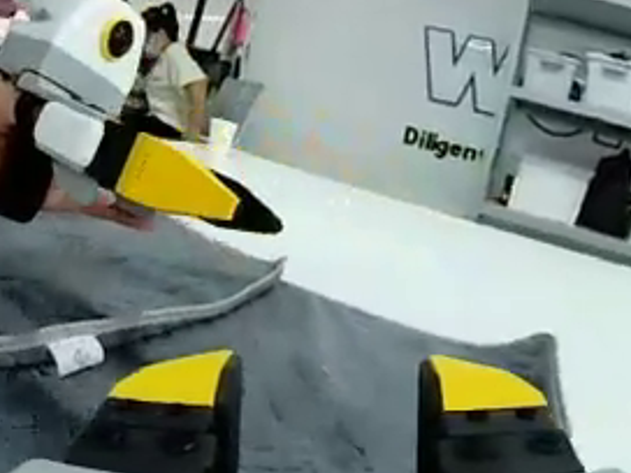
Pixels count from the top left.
Compared with the surface at (x=613, y=128), is the surface at (x=128, y=12) closer to the camera? Return a boolean. -> True
i need the depth for the surface at (x=5, y=344)
In m, please. Digits only. -> 0.19
Camera-to-surface at (x=499, y=281) range in m? Digits only. -> 0.65
camera to the surface at (x=374, y=22) distance pls
In m, please. Digits only. -> 2.80
Camera distance of the surface at (x=291, y=15) in m? Digits only. -> 2.95
What's the range from the camera to the surface at (x=506, y=198) in m? Digits only. -> 2.38
